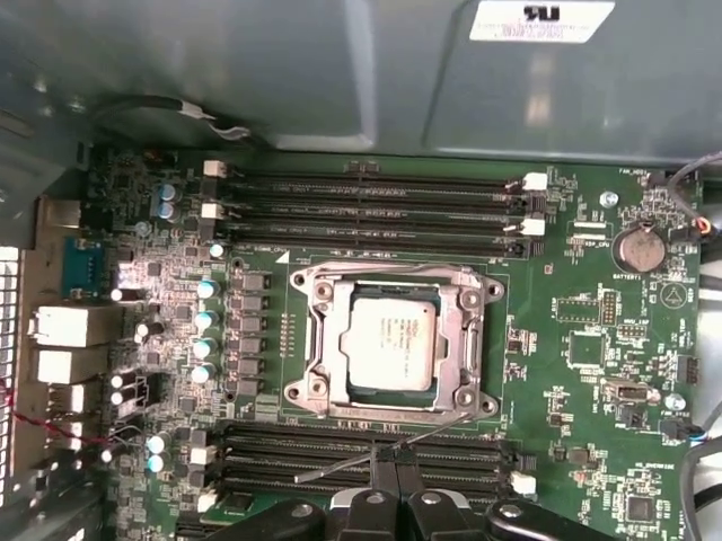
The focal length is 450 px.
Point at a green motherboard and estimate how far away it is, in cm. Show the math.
Location: (584, 363)
Edges: (116, 344), (693, 354)
Span in pixels = √((693 − 116)² + (354 − 344)²) = 577 px
Real span ≈ 28.2 cm
Distance = focal length × real span ÷ span in pixels = 450 × 28.2 ÷ 577 = 22.0 cm
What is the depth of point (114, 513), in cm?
22.5
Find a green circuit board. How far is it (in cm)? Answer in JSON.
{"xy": [580, 321], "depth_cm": 21.2}
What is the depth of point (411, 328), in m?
0.21
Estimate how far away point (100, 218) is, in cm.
21.9
